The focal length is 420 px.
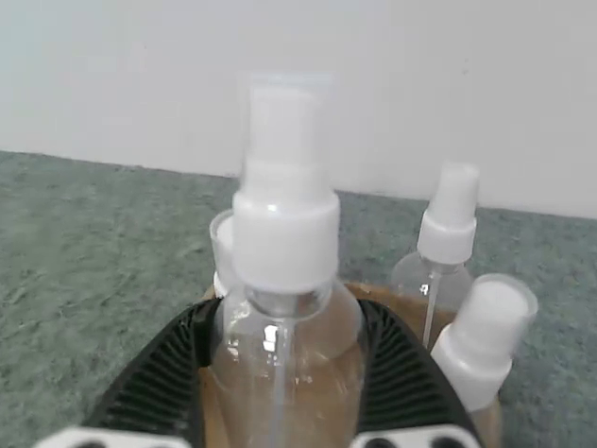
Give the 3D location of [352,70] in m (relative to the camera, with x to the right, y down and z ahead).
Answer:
(0.050, -0.140, 0.388)

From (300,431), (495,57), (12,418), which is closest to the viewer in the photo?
(300,431)

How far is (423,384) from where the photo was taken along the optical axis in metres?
0.09

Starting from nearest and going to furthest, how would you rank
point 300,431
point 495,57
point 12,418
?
1. point 300,431
2. point 12,418
3. point 495,57

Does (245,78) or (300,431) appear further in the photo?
(245,78)

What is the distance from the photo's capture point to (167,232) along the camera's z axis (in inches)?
14.26

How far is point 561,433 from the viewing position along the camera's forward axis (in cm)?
22.9

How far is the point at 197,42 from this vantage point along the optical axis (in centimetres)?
38.2

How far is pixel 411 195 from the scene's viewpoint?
0.45 m

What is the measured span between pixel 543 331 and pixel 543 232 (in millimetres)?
117

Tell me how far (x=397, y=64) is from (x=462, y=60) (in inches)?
2.14

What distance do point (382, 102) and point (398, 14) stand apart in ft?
0.25

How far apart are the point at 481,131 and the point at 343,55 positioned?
0.15m

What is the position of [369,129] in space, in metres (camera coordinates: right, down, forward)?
(0.070, -0.092, 0.417)

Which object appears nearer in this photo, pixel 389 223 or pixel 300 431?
pixel 300 431

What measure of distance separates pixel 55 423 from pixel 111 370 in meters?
0.04

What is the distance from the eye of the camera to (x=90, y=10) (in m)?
0.37

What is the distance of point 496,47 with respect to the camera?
350mm

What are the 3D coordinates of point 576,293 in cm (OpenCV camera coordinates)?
(20.7, 5.2, 31.4)

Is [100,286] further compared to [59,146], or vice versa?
[59,146]

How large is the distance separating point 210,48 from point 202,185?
0.13 meters

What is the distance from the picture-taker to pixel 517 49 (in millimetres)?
348

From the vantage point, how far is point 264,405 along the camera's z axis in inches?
4.39
